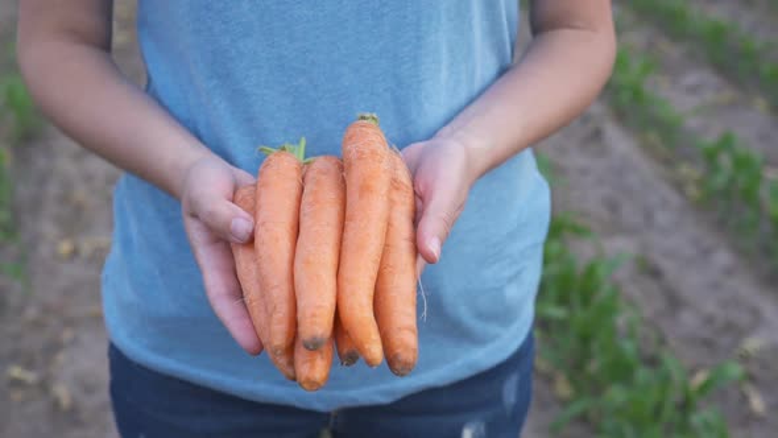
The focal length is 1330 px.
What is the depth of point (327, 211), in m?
1.030
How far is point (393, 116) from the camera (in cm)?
103.8
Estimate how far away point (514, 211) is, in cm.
107.7
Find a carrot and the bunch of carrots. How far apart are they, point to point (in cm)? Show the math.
Carrot: at (364, 231), depth ≈ 101.4 cm
Bunch of carrots: at (332, 256), depth ≈ 101.6 cm
Difference in the image plane ≈ 3.1 cm
Depth difference = 101.6 - 101.4 = 0.2 cm
Distance = sqrt(difference in the image plane^2 + depth difference^2) = sqrt(3.1^2 + 0.2^2) = 3.1 cm
